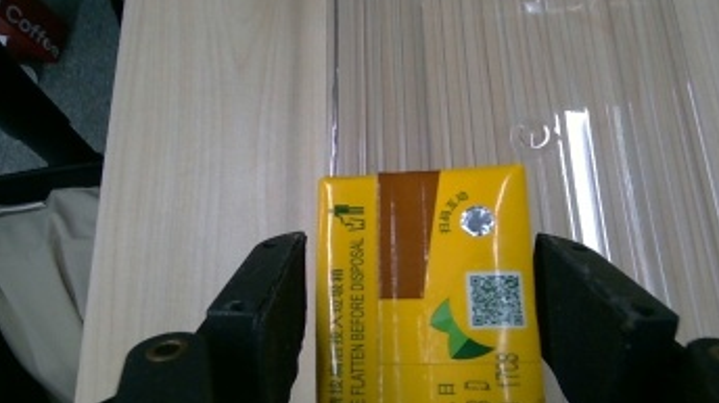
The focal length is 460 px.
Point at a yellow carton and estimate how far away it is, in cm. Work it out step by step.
Pixel: (423, 326)
Endpoints: (315, 336), (537, 322)
Size in pixels = sqrt((537 - 315)^2 + (336 - 322)^2) = 222 px
Real size: about 3.8 cm
Depth = focal length * real size / size in pixels = 460 * 3.8 / 222 = 7.9 cm
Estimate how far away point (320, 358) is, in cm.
8.0
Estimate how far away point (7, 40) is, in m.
0.92
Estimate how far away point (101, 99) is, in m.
0.97
